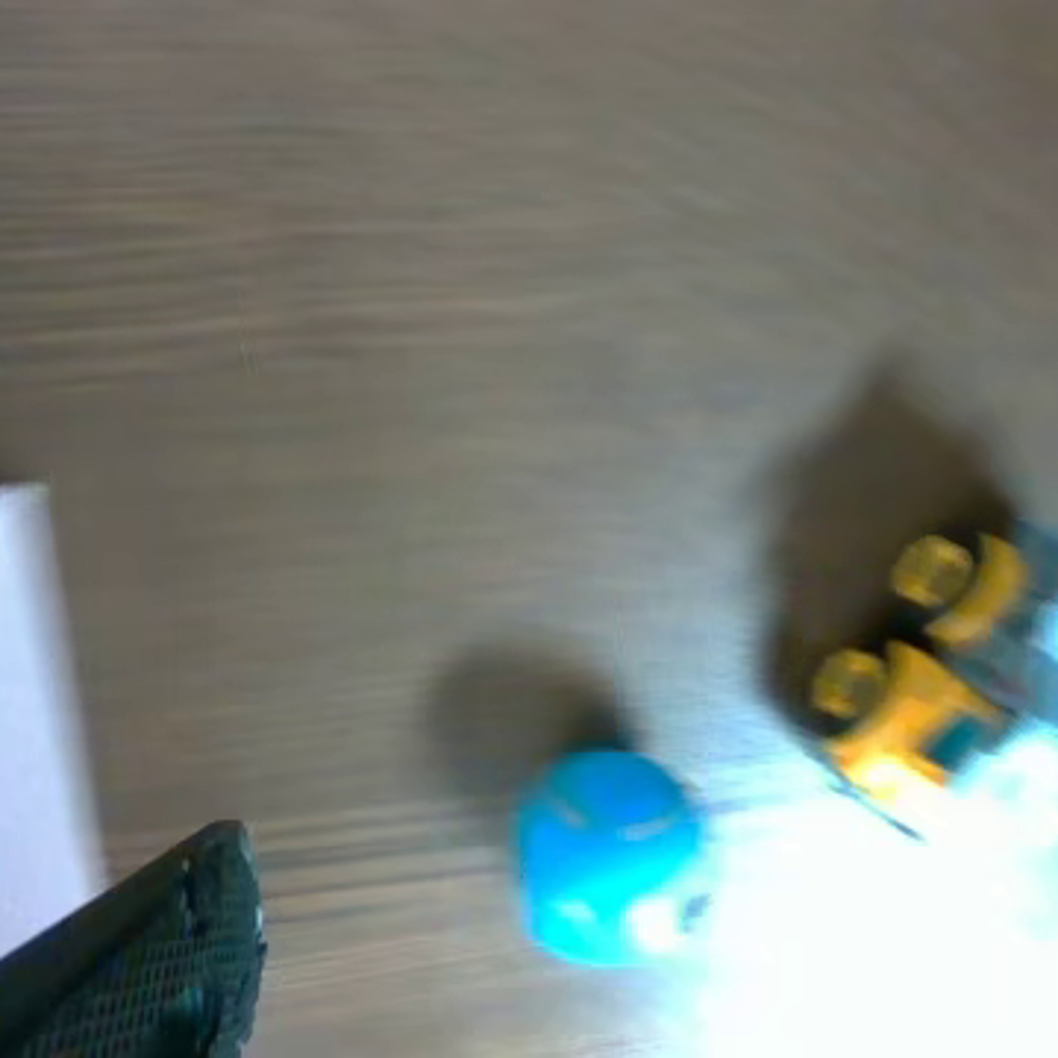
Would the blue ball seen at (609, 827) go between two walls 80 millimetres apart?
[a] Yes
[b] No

a

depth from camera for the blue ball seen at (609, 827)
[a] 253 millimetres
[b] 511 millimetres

a

